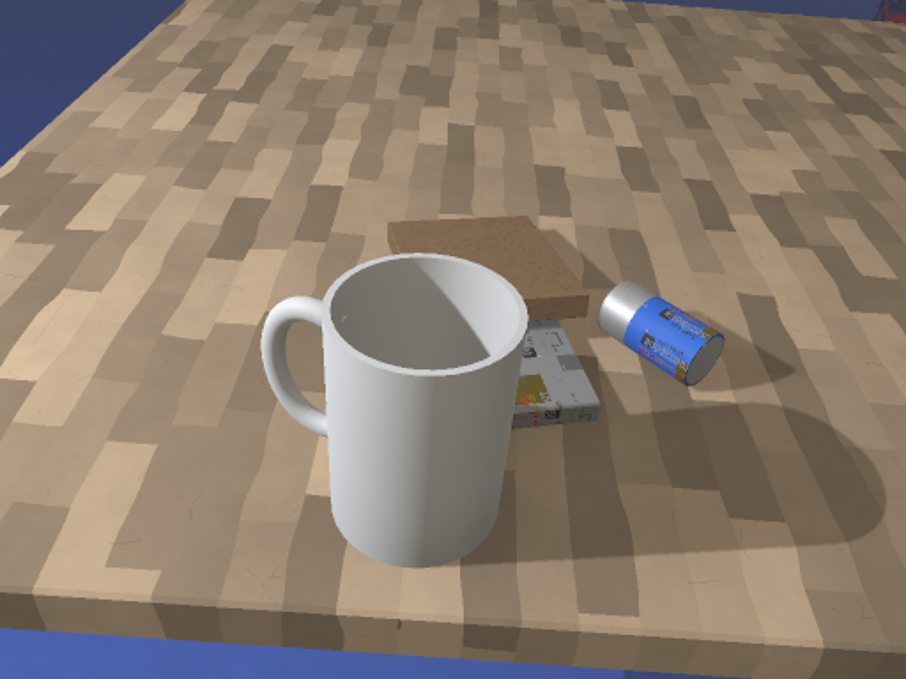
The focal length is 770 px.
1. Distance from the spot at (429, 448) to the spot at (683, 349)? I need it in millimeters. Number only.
183
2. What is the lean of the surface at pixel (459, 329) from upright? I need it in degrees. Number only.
0
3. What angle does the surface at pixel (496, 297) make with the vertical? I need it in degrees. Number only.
0
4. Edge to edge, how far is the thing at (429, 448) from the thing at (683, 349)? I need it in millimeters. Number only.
116
